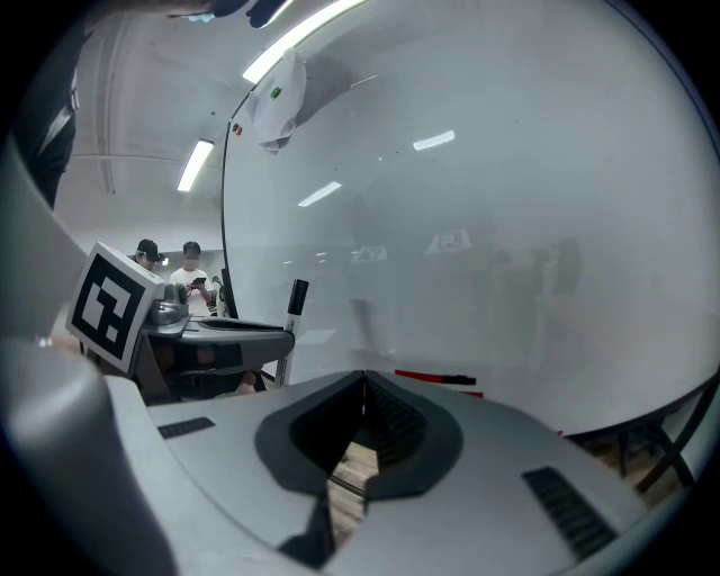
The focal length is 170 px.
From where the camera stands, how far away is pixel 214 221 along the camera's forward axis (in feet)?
10.547

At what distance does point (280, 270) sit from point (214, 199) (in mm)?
4914

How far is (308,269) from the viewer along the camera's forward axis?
0.243 metres

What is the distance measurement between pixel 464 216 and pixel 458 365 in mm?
147

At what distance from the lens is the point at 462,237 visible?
5.36 inches

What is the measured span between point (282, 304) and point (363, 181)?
0.801 ft

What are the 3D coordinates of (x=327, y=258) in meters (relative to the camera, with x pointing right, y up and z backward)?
(-0.045, 0.039, -0.220)

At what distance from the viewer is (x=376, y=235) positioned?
0.589ft

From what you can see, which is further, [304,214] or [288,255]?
[288,255]

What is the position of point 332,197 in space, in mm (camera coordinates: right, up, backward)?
(-38, 116, -200)

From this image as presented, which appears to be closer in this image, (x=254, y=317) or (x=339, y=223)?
(x=339, y=223)

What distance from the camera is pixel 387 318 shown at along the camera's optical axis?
0.190m

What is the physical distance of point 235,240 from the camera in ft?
1.237

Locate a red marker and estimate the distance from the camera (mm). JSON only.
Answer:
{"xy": [432, 378], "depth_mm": 172}

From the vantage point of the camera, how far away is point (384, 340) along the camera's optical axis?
0.197 metres

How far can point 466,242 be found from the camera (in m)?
0.135

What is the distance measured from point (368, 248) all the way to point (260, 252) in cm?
25.0

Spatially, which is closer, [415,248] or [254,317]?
[415,248]
